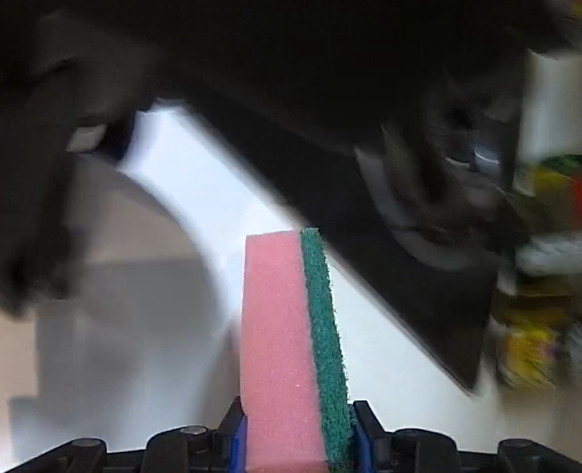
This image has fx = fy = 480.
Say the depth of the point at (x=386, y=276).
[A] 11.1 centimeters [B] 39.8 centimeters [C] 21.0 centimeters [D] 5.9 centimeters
B
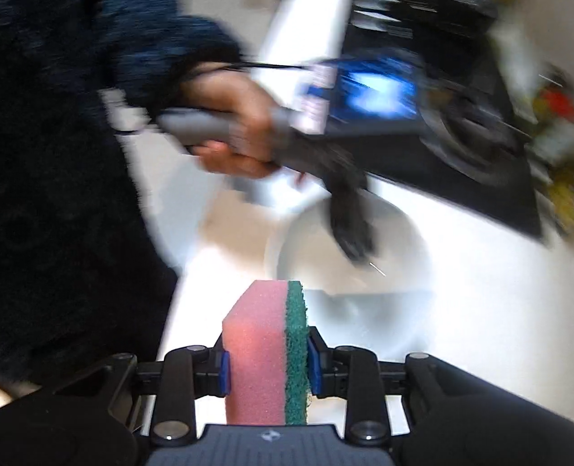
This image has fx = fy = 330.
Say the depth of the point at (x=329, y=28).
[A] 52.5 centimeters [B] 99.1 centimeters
A
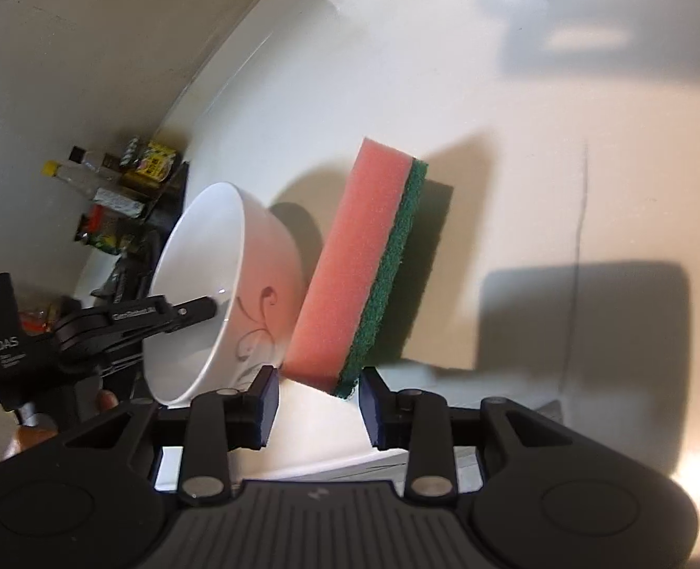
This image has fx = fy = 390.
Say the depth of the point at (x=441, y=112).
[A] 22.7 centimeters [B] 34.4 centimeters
A
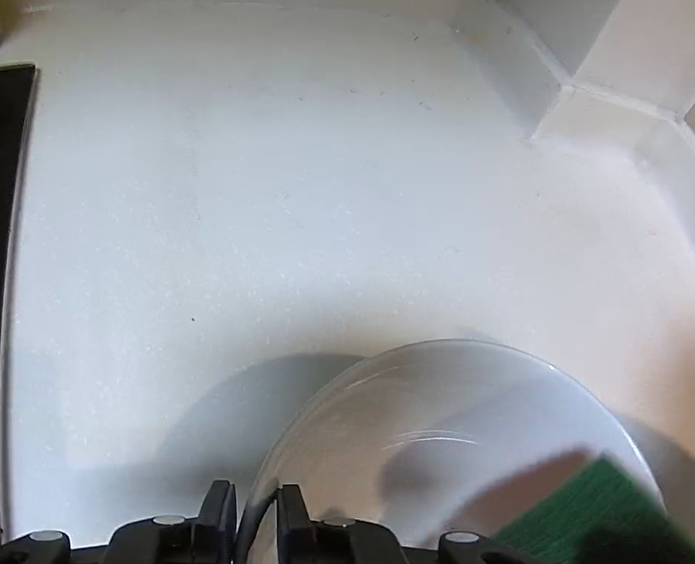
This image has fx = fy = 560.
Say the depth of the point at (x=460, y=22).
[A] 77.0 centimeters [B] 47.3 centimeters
B
